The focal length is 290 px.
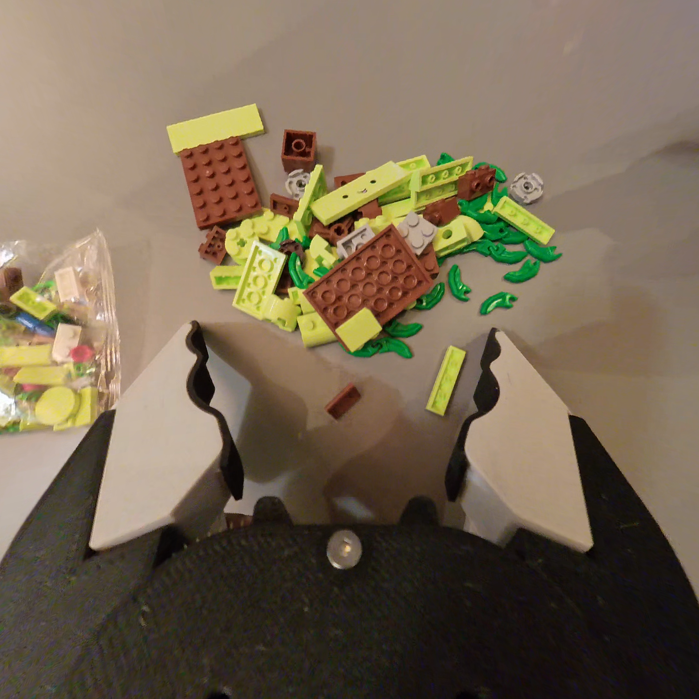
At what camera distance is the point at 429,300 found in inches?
5.63

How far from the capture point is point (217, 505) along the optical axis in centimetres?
6.7

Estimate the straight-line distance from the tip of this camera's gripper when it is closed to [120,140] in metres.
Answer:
0.155

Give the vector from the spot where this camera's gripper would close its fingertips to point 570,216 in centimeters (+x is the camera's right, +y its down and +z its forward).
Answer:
(11.7, -5.6, 0.3)

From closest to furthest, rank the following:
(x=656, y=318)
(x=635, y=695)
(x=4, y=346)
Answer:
(x=635, y=695) < (x=4, y=346) < (x=656, y=318)

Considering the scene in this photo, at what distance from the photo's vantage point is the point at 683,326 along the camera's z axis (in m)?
0.148

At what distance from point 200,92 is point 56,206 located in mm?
96

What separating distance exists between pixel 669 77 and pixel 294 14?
0.722ft

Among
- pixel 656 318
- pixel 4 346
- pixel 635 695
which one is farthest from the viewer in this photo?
pixel 656 318

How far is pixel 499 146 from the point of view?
16.1cm

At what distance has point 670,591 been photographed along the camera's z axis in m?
0.049

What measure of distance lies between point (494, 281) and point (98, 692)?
172 millimetres

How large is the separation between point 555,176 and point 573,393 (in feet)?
0.381

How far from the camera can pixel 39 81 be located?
0.159 metres

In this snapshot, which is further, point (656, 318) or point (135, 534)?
point (656, 318)

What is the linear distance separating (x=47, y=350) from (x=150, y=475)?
10.9 cm

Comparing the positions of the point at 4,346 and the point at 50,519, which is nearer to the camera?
the point at 50,519

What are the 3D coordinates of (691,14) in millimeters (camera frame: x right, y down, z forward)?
(206, -202, 176)

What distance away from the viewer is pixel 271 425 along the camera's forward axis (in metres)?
0.136

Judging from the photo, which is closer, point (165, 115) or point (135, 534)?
point (135, 534)

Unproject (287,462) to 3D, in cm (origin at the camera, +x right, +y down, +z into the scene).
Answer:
(-2.8, 5.1, 13.3)

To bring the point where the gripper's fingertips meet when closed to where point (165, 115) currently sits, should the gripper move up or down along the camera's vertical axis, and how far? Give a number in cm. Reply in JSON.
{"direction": "up", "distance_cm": 11.2}

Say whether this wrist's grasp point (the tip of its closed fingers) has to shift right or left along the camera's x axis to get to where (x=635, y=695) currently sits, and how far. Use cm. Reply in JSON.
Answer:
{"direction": "right", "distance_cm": 3.7}

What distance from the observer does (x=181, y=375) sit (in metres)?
0.093

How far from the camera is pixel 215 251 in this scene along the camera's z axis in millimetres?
143

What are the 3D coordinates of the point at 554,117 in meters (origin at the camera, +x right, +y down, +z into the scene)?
(0.115, -0.130, 0.164)
